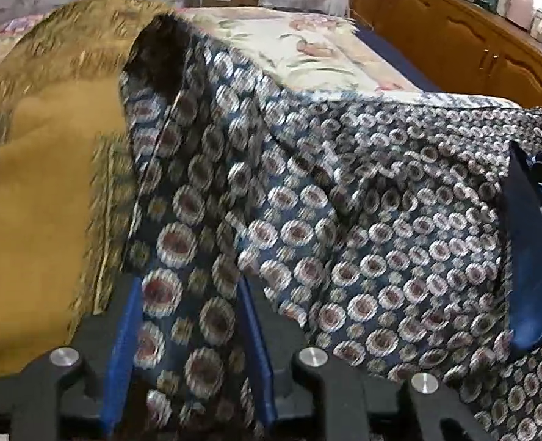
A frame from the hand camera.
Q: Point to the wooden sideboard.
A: 470,46
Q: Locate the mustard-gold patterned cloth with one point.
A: 25,181
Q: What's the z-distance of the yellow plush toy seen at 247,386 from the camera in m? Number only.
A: Yellow plush toy not visible
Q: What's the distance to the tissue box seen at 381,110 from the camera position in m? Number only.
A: Not found
